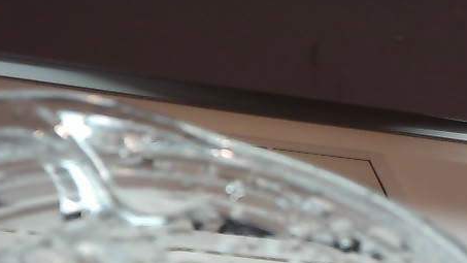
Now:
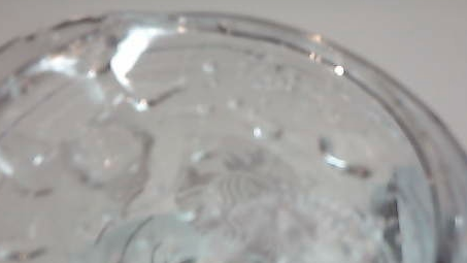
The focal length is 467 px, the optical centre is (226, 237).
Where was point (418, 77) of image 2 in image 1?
out of view
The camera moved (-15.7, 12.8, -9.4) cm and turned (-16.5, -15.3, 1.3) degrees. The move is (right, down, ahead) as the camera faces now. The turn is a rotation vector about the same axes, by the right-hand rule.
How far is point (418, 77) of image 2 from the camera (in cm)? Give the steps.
Match in image 1: out of view, so can't triangulate
Estimated depth ≈ 24.3 cm
